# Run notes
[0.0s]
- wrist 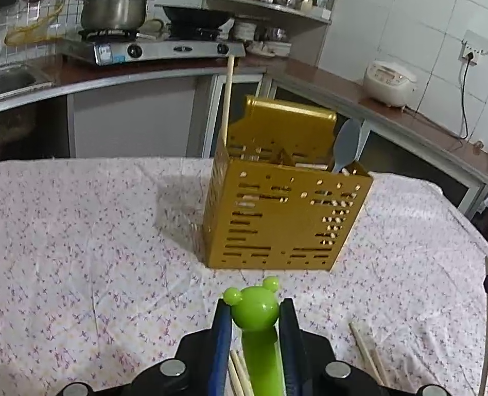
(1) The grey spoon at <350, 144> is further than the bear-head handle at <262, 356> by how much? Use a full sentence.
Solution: Relative to the camera, the grey spoon at <350, 144> is deeper than the bear-head handle at <262, 356> by 22.4cm.
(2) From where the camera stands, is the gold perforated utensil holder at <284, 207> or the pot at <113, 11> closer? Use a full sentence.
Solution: Of the gold perforated utensil holder at <284, 207> and the pot at <113, 11>, the one in front from the camera's view is the gold perforated utensil holder.
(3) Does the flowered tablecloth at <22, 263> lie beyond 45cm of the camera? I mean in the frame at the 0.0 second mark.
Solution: Nope.
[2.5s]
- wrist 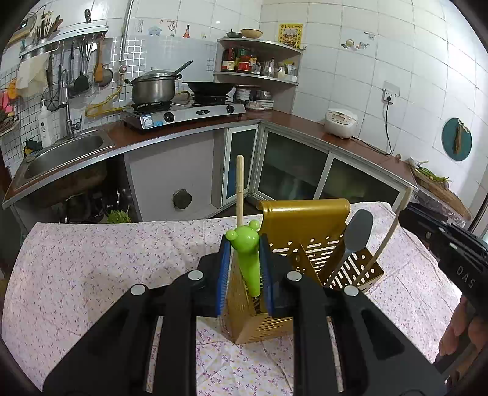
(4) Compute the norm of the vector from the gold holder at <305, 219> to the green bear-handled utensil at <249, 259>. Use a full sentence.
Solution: The gold holder at <305, 219> and the green bear-handled utensil at <249, 259> are 8.1cm apart.
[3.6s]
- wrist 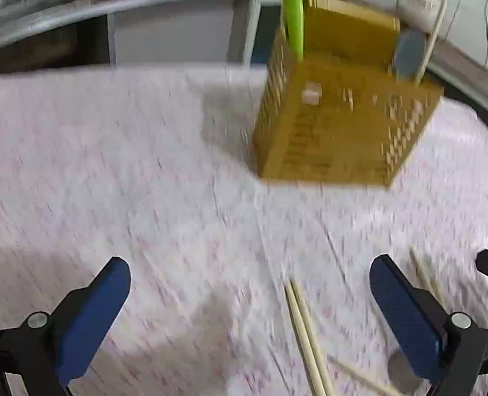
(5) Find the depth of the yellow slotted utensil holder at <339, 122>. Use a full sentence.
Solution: The yellow slotted utensil holder at <339, 122> appears at a camera distance of 23.1cm.
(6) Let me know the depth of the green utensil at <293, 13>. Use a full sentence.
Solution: The distance from the camera to the green utensil at <293, 13> comes out to 21.1cm.
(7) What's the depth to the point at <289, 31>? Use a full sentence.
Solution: In this image, the depth of the point at <289, 31> is roughly 21.8cm.
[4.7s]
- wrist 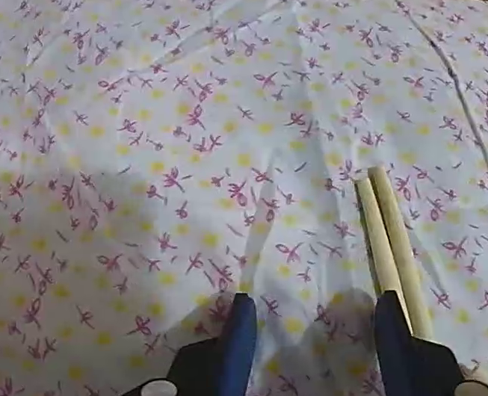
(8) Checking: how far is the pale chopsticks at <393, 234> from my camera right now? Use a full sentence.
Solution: The distance from the camera to the pale chopsticks at <393, 234> is 13.6cm.
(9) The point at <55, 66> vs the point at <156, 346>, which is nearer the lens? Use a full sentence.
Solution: In this photo, of the point at <55, 66> and the point at <156, 346>, the one closer to the camera is the point at <156, 346>.
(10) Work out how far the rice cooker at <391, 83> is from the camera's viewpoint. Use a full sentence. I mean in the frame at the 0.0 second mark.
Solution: From where the picture was taken, the rice cooker at <391, 83> is about 123.7cm away.
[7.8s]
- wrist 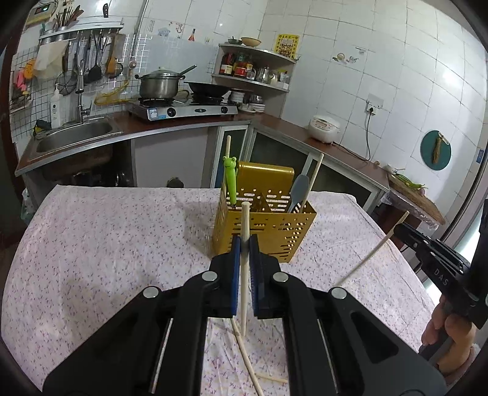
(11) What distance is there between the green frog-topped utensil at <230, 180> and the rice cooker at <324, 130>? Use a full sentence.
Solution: The estimated distance from the rice cooker at <324, 130> to the green frog-topped utensil at <230, 180> is 121.4cm.
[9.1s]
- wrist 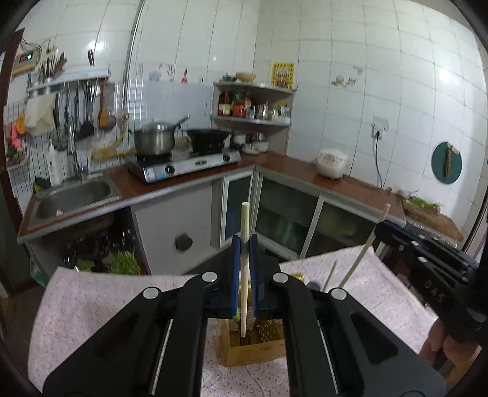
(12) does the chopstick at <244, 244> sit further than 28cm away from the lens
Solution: Nope.
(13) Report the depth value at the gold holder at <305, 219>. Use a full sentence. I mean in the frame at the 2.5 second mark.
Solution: The scene depth at the gold holder at <305, 219> is 17.5cm.
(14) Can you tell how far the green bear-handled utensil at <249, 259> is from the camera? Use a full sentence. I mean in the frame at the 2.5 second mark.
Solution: Seen from the camera, the green bear-handled utensil at <249, 259> lies at a depth of 12.0cm.
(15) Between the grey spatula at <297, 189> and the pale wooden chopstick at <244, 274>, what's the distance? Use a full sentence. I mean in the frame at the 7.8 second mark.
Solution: The real-world distance between the grey spatula at <297, 189> and the pale wooden chopstick at <244, 274> is approximately 24.5cm.
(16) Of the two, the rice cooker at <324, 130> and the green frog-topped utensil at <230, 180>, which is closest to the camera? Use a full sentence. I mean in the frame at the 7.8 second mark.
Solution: Between the rice cooker at <324, 130> and the green frog-topped utensil at <230, 180>, the one that comes first in depth is the green frog-topped utensil.
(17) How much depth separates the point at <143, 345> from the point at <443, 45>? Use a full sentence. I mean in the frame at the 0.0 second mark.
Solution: From the camera, the point at <443, 45> is more distant than the point at <143, 345> by 104.3cm.
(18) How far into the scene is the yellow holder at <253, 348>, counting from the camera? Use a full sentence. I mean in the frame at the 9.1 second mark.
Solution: The camera is separated from the yellow holder at <253, 348> by 19.4cm.
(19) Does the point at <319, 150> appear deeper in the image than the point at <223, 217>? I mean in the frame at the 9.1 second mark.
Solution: Yep.
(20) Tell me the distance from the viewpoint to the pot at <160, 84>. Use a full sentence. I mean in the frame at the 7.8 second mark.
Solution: The distance from the camera to the pot at <160, 84> is 85.5cm.
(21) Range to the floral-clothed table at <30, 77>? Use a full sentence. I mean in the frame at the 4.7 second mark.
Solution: The distance between the lens and the floral-clothed table at <30, 77> is 15.8cm.
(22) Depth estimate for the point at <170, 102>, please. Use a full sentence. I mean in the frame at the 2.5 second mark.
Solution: The depth of the point at <170, 102> is 85.5cm.
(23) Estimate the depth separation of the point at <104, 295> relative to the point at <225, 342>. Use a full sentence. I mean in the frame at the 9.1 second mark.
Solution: Measured from the camera, the point at <104, 295> sits behind the point at <225, 342> by 9.8cm.
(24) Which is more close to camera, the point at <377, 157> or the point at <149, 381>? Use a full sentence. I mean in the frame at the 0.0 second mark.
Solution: Depth-wise, of the point at <377, 157> and the point at <149, 381>, the nearer is the point at <149, 381>.
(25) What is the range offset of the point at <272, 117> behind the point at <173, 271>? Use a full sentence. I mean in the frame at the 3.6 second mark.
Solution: With the point at <173, 271> set to zero depth, the point at <272, 117> sits at 3.5cm.
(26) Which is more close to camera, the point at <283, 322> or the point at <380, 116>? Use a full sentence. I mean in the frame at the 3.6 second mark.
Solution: The point at <283, 322> and the point at <380, 116> differ in depth, and the closer of them is the point at <283, 322>.
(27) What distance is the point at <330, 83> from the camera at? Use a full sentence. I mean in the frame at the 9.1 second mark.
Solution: The scene depth at the point at <330, 83> is 131.7cm.
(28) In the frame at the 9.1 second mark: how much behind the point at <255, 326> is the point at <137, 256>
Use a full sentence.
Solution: Taking the point at <255, 326> as the reference, the point at <137, 256> is farther away by 61.9cm.
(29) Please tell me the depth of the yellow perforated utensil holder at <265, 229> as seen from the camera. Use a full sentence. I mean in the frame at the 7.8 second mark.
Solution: The picture puts the yellow perforated utensil holder at <265, 229> at a depth of 28.7cm.
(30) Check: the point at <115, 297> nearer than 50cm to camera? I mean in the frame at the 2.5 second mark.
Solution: Yep.
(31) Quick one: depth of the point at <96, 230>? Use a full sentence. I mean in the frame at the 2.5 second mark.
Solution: From the lens, the point at <96, 230> is about 28.7cm away.
